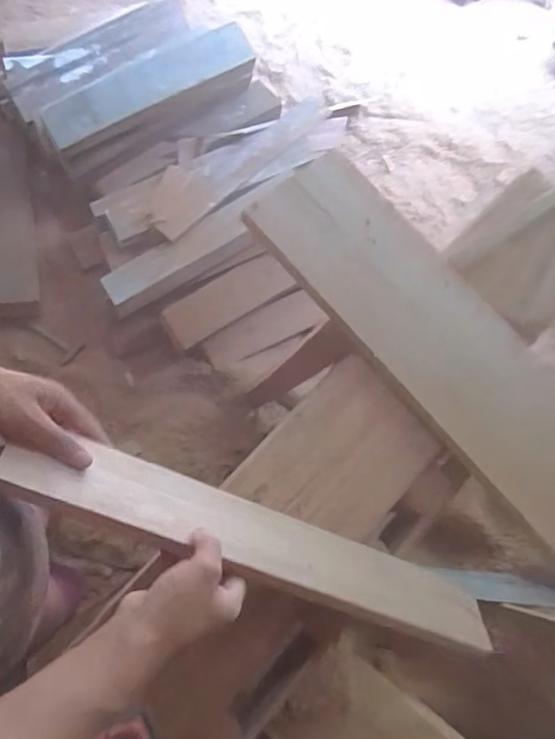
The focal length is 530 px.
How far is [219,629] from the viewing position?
23.32 inches

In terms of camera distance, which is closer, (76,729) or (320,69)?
(76,729)

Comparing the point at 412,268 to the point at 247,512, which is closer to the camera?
the point at 247,512

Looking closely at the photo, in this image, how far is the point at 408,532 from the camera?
0.687 meters

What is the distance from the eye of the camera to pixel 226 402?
135.1 centimetres

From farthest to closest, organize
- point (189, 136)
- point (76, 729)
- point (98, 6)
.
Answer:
point (98, 6) > point (189, 136) > point (76, 729)

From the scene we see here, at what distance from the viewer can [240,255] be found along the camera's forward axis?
132.5 cm

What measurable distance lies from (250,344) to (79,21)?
102.6cm

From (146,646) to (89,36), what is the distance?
5.048 feet

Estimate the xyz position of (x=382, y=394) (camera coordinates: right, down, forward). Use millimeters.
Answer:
(116, 36, 674)

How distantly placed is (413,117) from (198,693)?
5.613 feet

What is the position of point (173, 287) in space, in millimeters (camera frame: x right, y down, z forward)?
(-272, -195, 1303)

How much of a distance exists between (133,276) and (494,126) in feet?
4.041

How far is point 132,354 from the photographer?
1.328 metres

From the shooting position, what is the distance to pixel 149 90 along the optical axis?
50.75 inches

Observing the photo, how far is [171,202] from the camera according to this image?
127.3 cm

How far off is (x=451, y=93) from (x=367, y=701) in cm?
176.2

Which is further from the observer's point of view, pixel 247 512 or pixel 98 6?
pixel 98 6

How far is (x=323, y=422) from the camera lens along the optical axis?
650 millimetres

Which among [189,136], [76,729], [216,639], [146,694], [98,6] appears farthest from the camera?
[98,6]

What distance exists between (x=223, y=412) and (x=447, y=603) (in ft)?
2.691

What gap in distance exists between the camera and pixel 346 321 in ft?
2.244

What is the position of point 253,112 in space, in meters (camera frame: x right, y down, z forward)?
(-0.094, -0.710, 1.590)
